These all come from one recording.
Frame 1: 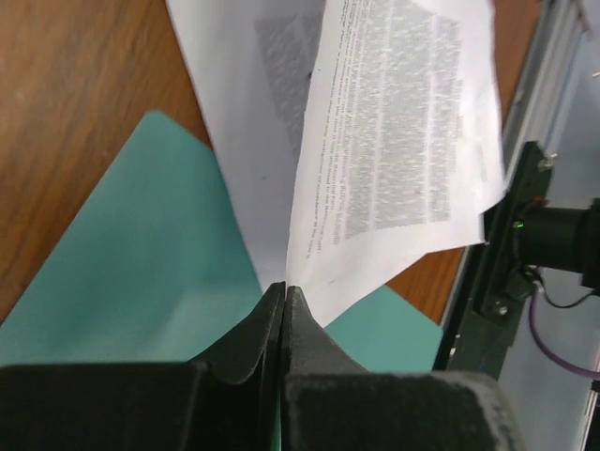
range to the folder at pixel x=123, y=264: 16.5 cm.
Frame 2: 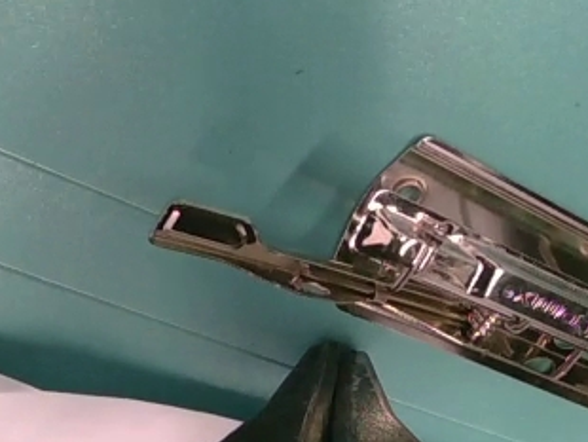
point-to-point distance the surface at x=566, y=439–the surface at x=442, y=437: 3.2 cm.
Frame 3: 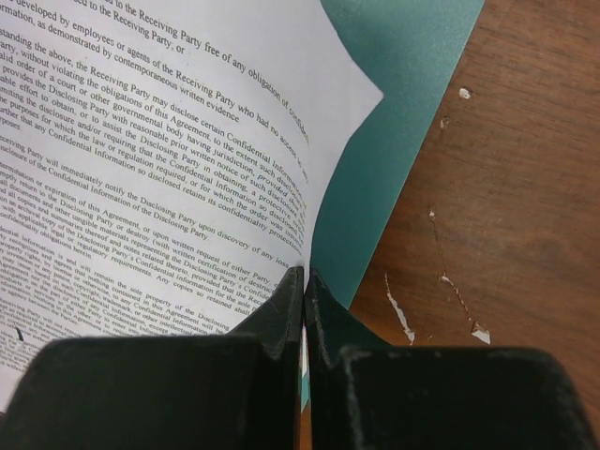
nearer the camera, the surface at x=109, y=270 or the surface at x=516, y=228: The surface at x=516, y=228.
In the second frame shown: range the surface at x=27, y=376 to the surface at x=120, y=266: 3.3 cm.
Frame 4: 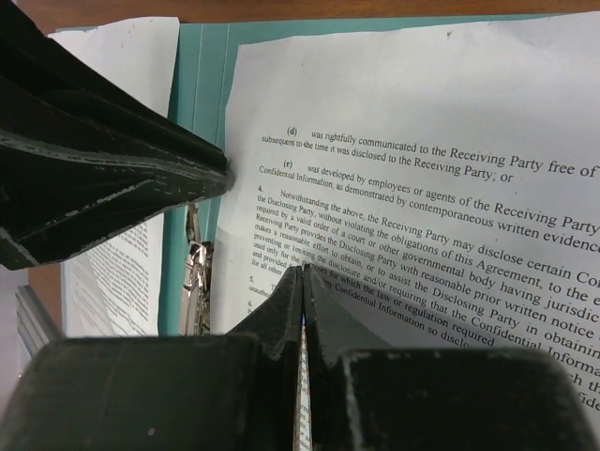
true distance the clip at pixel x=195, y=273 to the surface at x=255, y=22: 12.1 cm.
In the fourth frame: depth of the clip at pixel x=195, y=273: 19.0 cm.
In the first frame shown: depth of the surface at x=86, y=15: 14.6 cm.
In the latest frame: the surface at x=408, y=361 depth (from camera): 3.3 cm.
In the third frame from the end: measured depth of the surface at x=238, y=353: 15.5 cm.
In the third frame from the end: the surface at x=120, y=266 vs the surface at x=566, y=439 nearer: The surface at x=120, y=266.
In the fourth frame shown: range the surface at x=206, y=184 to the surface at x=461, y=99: 10.4 cm.
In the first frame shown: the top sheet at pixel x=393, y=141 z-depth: 26.2 cm.
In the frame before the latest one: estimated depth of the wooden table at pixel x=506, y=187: 12.7 cm.
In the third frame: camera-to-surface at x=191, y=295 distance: 16.6 cm.
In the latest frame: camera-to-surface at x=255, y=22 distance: 15.7 cm.
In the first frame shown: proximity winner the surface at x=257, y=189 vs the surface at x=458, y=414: The surface at x=458, y=414.
